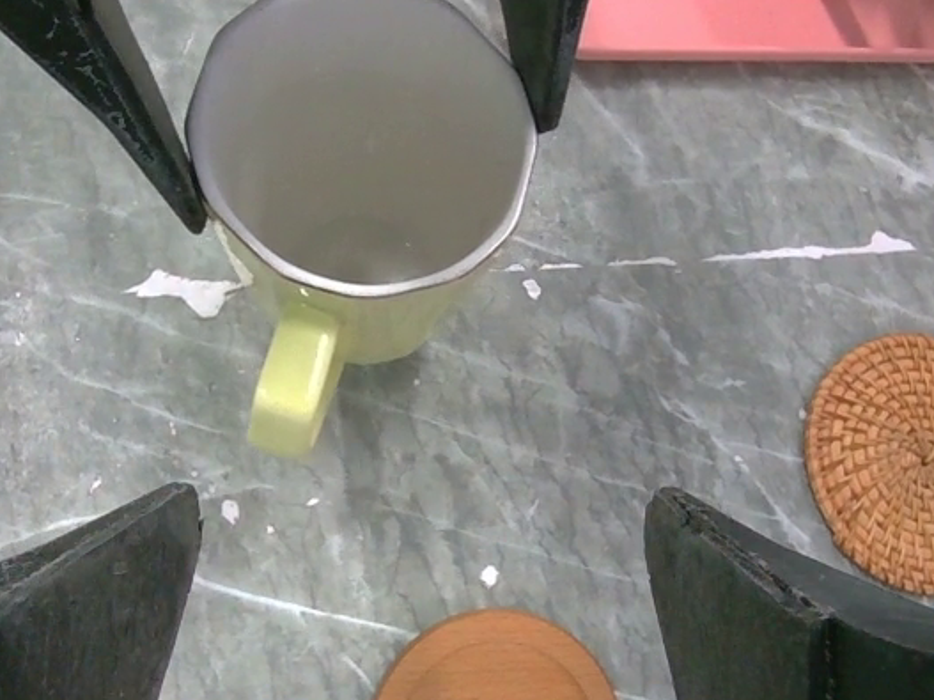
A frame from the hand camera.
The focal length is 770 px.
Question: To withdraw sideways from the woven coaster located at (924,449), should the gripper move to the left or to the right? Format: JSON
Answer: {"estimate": "left"}

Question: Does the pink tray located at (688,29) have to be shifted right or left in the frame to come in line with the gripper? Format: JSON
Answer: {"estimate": "left"}

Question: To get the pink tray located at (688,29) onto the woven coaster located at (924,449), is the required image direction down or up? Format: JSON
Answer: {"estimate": "down"}

